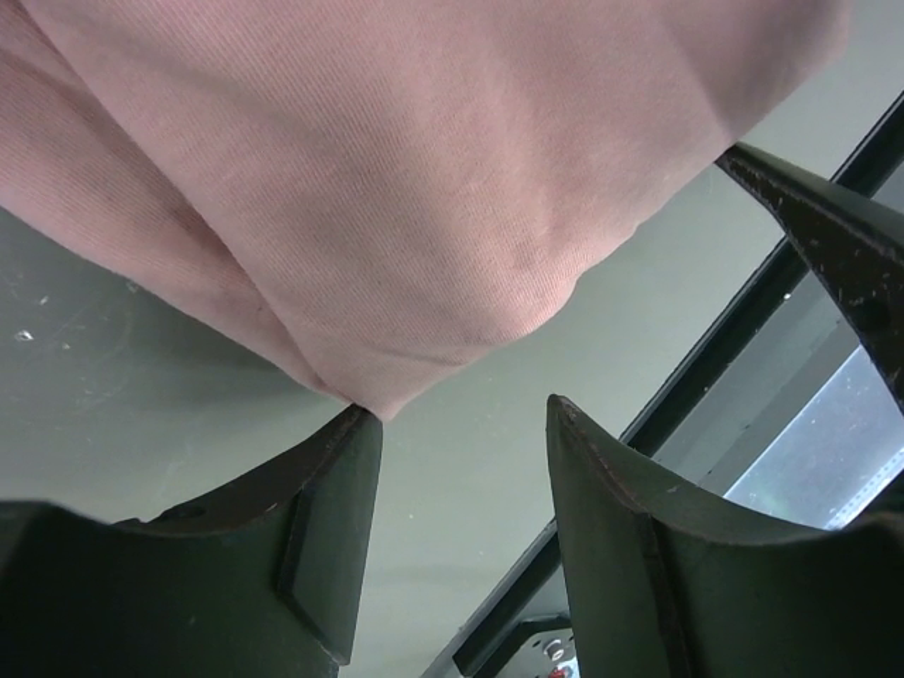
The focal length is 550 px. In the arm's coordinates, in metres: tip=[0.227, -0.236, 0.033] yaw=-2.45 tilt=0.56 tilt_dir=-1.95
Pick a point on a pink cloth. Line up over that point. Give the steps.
Pink cloth: pixel (372, 187)
Going straight down, the gripper lands at: (423, 362)
Gap right in the image: about -0.021 m
Gap up in the image: about 0.068 m
Image right, in the arm's axes = (cos(yaw), sin(yaw)) = (cos(-2.45), sin(-2.45)) = (-0.770, -0.638)
Image up, in the arm's axes = (-sin(yaw), cos(yaw)) = (0.638, -0.770)
Move = gap right * image right + gap up * image up = -0.021 * (-0.770, -0.638) + 0.068 * (0.638, -0.770) = (0.060, -0.039) m
Goal = tip + move = (0.227, -0.236) + (0.060, -0.039) = (0.287, -0.275) m
Length of the move = sqrt(0.060^2 + (-0.039)^2) = 0.072 m
Lined up before moving (within 0.02 m)? 0.072 >= 0.02, so no
